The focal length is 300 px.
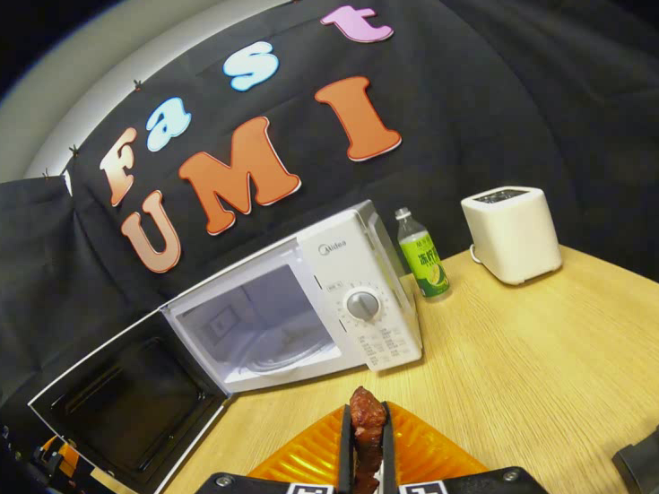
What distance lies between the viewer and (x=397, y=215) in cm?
52.2

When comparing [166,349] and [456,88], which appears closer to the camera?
[166,349]

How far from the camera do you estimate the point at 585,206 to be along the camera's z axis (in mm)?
565

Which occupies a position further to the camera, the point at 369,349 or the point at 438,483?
the point at 369,349

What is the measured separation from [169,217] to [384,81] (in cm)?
84.4

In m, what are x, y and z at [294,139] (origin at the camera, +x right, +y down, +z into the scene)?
(-0.106, -0.352, 0.764)

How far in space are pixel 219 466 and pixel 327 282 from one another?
36.5cm

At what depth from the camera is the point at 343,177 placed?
0.77 m

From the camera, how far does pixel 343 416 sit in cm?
11.0

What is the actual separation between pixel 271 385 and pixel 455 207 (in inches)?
26.50

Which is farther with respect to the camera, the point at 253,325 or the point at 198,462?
the point at 253,325

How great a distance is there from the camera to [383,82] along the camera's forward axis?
2.231ft

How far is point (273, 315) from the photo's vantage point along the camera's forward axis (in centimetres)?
68.9

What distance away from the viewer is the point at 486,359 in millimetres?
292

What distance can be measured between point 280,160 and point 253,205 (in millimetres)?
172

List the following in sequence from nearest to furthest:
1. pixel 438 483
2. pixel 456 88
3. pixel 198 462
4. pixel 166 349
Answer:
pixel 438 483 < pixel 198 462 < pixel 166 349 < pixel 456 88

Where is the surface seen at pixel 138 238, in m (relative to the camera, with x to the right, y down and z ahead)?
(-0.752, -0.062, 0.936)

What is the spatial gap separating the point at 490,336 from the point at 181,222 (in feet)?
3.13

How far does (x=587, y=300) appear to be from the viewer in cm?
27.3

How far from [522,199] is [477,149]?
1.297ft

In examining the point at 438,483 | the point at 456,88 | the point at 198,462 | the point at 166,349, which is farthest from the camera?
the point at 456,88

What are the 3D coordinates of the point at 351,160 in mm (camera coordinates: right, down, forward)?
(53, -270, 751)

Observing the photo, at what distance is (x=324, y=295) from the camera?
14.16 inches
